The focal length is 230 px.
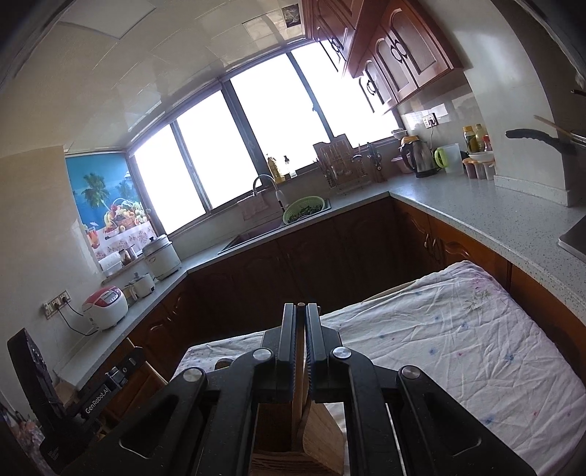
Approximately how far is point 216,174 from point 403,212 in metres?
1.719

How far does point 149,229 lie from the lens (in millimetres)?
2056

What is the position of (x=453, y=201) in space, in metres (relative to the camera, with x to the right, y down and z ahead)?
(0.545, -0.175, 0.643)

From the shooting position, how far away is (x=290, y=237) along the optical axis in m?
1.323

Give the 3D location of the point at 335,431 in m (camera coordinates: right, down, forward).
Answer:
(0.044, 0.209, 0.198)

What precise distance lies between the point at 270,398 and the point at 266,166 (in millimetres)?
2030

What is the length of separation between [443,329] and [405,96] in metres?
1.159

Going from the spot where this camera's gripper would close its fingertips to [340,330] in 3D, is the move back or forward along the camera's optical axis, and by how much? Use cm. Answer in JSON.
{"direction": "forward", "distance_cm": 30.1}

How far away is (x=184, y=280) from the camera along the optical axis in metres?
1.435

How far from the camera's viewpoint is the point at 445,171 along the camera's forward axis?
3.446ft

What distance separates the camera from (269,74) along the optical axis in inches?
63.18

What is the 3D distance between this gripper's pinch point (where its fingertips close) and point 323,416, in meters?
0.142

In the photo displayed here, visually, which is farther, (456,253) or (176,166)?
(176,166)

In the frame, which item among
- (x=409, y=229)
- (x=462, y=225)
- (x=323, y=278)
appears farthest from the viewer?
(x=323, y=278)

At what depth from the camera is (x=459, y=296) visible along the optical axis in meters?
0.349

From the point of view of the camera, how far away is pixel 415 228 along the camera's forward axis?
0.939m

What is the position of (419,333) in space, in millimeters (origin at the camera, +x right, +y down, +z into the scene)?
(211, 142, 331)

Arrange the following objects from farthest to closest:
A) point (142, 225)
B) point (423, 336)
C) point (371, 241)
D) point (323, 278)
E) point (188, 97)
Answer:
1. point (142, 225)
2. point (188, 97)
3. point (323, 278)
4. point (371, 241)
5. point (423, 336)

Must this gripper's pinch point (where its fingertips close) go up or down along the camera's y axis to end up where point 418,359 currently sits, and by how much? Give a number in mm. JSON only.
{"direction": "down", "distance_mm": 132}

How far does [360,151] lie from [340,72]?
0.710 meters

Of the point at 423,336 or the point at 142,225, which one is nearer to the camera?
the point at 423,336

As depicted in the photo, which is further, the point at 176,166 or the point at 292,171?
the point at 176,166

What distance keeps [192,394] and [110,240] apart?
7.199ft

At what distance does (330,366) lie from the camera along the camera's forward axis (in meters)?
0.071

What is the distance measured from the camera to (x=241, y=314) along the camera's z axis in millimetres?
1557

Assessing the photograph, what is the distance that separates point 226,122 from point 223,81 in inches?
17.31

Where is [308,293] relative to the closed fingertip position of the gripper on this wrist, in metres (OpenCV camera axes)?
(0.065, 0.235, 1.317)
